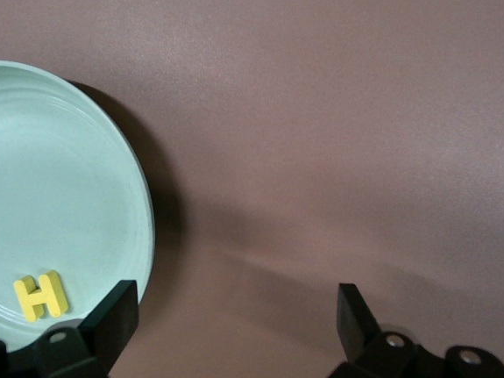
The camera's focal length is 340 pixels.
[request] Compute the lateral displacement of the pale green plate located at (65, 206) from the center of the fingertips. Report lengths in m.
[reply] 0.123 m to the left, more or less.
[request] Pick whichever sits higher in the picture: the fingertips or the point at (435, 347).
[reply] The fingertips are higher in the picture.
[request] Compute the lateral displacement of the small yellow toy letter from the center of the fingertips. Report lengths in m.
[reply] 0.134 m to the left, more or less.
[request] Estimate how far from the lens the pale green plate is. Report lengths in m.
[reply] About 0.231 m from the camera.
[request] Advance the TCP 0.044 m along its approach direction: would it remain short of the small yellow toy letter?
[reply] yes
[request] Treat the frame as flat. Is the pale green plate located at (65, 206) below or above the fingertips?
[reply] In the frame, the pale green plate located at (65, 206) is above the fingertips.
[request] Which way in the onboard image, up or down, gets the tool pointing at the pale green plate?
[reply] Should be up.
